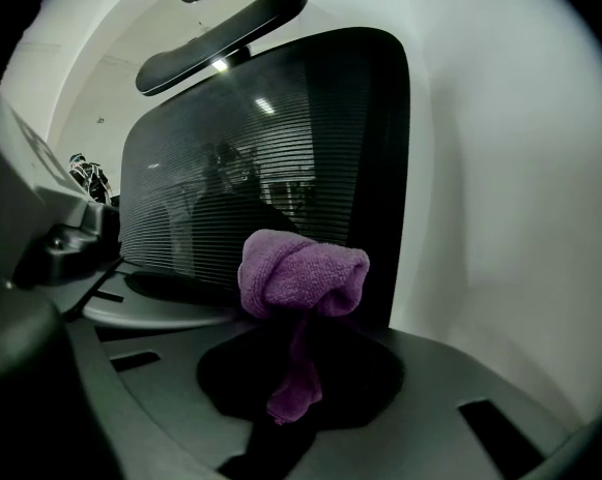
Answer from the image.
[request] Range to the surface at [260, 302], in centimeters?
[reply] ~8.5cm
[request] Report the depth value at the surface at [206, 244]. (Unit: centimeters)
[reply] ~14.9cm
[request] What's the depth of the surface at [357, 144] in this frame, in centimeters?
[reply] ~12.7cm
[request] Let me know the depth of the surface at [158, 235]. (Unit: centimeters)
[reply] ~16.6cm
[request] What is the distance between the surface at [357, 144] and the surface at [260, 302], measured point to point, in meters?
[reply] ~0.152m
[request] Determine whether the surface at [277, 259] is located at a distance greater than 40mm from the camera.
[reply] Yes
